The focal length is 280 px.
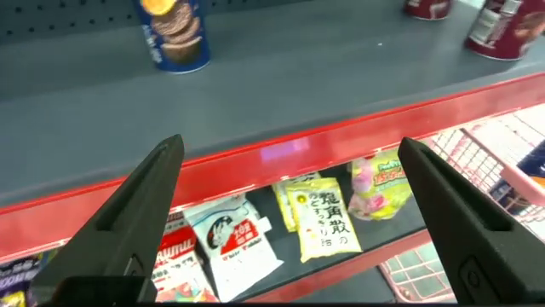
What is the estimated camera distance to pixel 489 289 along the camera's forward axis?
77 mm

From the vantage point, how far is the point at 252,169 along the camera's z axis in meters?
0.24

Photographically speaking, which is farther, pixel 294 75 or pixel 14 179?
pixel 294 75

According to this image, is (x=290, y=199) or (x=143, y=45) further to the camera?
(x=290, y=199)

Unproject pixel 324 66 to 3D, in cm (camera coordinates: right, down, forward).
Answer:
(5.9, -10.8, 32.2)

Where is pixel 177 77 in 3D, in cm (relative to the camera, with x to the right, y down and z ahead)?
(-10.7, -9.4, 31.3)

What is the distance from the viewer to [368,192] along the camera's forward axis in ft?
1.95

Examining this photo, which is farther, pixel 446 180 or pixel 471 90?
pixel 471 90

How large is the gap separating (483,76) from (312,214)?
0.41m

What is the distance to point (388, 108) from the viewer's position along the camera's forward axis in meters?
0.28

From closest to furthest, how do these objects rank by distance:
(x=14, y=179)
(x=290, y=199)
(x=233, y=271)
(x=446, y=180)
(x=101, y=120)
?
(x=446, y=180), (x=14, y=179), (x=101, y=120), (x=233, y=271), (x=290, y=199)

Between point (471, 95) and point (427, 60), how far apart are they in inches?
2.57

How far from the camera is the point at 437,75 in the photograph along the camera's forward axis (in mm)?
309

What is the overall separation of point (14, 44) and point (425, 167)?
516mm

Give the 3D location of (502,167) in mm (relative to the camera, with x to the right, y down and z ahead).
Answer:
(414, 11, 502)

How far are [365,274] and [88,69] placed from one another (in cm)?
95.5

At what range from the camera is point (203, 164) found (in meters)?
0.23

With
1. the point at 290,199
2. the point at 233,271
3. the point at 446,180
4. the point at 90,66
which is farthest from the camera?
the point at 290,199

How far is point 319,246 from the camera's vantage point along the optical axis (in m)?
0.59

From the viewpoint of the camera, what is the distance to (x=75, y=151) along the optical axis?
23.4 cm

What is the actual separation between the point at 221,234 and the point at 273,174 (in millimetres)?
366

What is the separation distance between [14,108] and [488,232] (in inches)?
15.15

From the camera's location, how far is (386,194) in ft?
2.00
